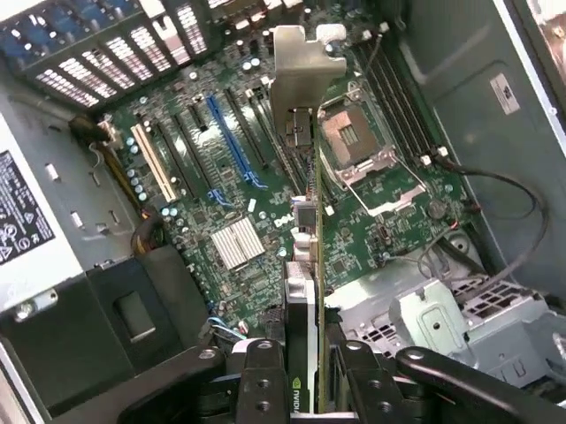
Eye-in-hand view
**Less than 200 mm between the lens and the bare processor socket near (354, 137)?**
Nope

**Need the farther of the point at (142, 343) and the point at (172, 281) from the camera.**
The point at (172, 281)

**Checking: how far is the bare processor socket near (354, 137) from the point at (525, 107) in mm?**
157 mm

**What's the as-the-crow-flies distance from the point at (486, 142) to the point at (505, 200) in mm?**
58 mm

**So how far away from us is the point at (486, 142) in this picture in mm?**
316 mm

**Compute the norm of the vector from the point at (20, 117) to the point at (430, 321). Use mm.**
357 mm

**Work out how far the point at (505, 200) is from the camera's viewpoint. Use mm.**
326 mm

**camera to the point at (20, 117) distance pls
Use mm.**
243 mm

